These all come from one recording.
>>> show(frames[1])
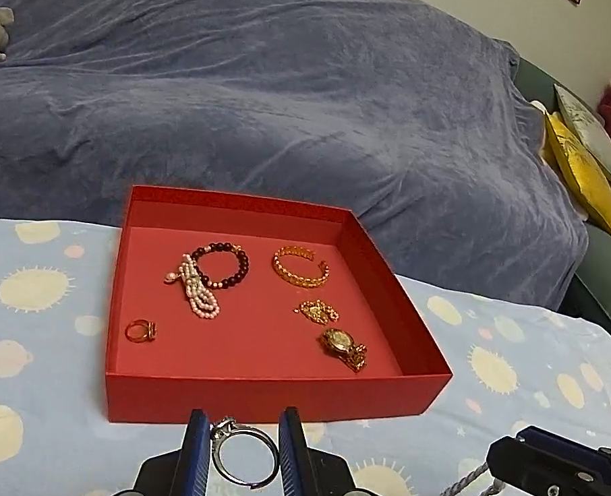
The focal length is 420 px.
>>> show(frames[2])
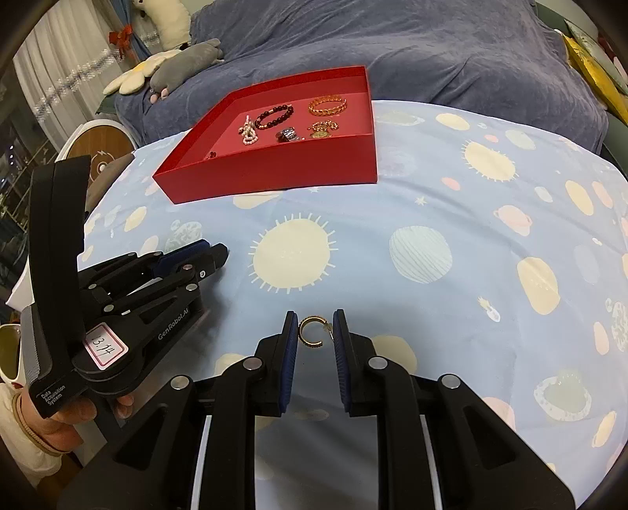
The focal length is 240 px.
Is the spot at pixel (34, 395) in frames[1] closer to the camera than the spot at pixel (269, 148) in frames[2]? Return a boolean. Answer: False
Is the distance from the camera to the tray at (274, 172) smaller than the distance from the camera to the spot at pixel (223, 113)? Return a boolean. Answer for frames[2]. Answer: True
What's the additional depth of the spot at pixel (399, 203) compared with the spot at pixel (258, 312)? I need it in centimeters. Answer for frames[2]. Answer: ~2.5 cm.
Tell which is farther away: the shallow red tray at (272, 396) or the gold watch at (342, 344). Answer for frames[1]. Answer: The gold watch.
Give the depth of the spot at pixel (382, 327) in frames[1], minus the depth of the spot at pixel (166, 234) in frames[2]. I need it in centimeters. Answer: 15.4 cm.
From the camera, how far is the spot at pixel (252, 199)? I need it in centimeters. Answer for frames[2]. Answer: ~22.3 cm.
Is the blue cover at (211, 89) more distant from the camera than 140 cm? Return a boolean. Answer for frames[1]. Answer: False
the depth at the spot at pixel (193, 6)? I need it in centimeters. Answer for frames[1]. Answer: ~101.8 cm.
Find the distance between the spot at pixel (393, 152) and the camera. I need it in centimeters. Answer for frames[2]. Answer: ~22.0 cm.
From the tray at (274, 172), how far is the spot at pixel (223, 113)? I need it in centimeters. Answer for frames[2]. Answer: ~23.9 cm.
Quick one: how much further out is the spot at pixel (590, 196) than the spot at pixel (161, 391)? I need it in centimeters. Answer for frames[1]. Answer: ~97.2 cm.
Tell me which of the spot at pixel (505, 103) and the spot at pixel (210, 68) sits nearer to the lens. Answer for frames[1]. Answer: The spot at pixel (210, 68).
